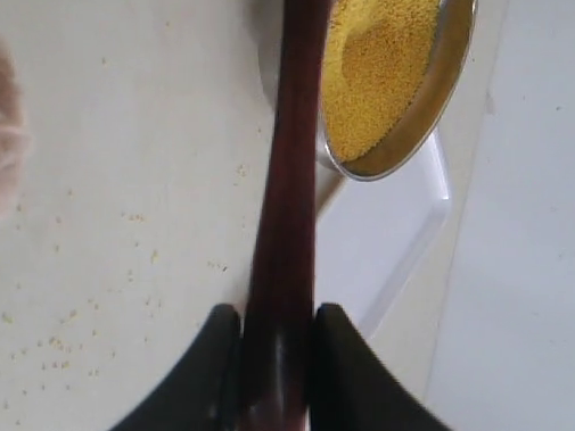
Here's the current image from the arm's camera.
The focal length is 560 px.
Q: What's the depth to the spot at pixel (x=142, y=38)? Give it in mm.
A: 239 millimetres.
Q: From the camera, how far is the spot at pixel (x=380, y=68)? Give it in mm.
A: 317 millimetres.
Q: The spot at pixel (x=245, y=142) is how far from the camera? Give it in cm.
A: 31.2 centimetres.
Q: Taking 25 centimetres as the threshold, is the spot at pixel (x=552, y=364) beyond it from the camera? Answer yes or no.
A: Yes.
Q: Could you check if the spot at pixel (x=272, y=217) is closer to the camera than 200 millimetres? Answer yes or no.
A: Yes.
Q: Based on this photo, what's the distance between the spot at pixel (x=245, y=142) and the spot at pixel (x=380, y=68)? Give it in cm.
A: 8.7 centimetres.
